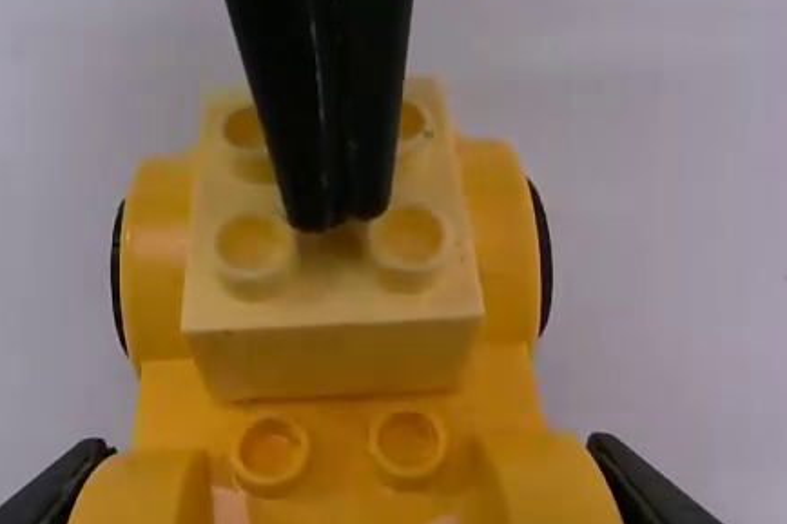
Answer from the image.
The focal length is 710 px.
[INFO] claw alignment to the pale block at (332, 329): 0.2 cm left, 2.9 cm up.
